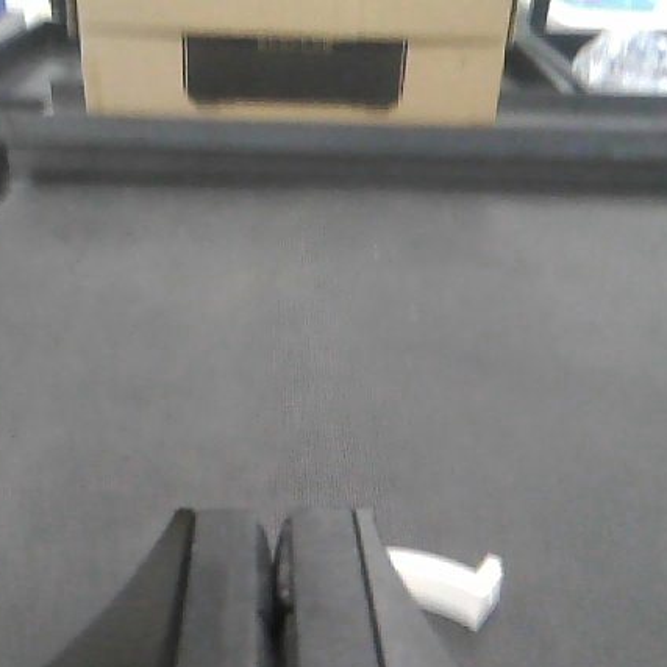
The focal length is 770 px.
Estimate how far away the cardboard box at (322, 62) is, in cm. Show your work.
Real size ≈ 46.4 cm
Opposite edges: (83, 62), (503, 62)
Size in pixels = 503 - 83 = 420 px
Depth = focal length * real size / size in pixels = 770 * 46.4 / 420 = 85.1 cm
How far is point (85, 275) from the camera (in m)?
0.717
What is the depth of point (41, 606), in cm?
41.5
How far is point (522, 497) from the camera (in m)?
0.488
